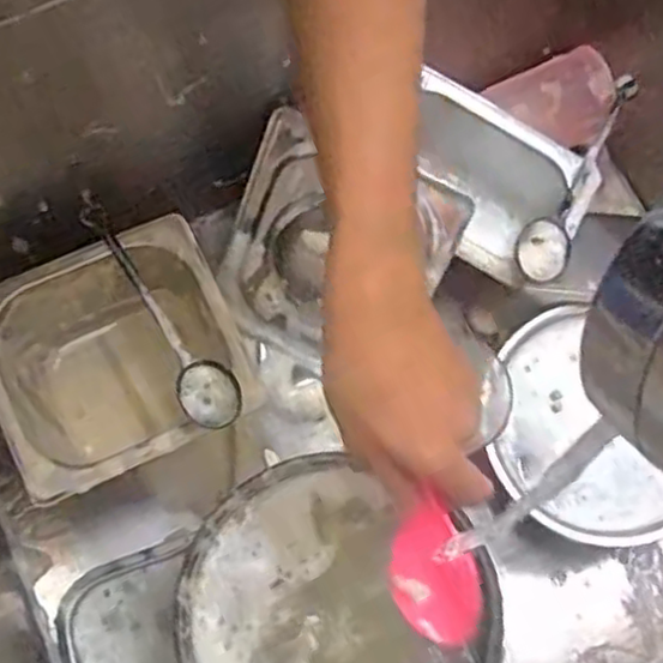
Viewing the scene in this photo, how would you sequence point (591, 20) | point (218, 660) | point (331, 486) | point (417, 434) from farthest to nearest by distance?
point (591, 20), point (331, 486), point (218, 660), point (417, 434)

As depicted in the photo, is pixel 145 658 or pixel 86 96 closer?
pixel 145 658

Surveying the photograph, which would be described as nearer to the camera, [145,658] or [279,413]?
[145,658]

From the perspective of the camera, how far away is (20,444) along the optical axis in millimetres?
551

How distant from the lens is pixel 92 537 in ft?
2.050

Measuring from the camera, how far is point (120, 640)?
0.576 metres

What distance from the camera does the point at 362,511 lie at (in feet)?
1.930

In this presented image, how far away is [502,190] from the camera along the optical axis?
678mm

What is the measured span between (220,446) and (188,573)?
135 millimetres

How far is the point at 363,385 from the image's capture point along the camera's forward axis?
414mm

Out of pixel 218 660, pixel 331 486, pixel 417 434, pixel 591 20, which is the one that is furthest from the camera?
pixel 591 20

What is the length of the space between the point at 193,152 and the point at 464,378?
388mm

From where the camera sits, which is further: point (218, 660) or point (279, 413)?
point (279, 413)

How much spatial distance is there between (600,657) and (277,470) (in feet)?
0.948

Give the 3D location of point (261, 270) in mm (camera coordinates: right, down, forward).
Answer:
(-56, -48, 639)

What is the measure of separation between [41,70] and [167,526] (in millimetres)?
393

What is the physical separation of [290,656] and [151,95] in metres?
0.480

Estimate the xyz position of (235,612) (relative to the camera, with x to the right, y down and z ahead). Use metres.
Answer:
(-0.068, 0.197, 0.547)

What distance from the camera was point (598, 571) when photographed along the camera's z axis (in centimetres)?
62.1

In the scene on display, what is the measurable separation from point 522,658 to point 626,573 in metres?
0.108

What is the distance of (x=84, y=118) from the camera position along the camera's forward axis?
694 mm

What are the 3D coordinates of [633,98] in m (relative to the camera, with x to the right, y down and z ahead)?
(0.244, -0.187, 0.659)

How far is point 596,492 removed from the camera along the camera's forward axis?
22.34 inches
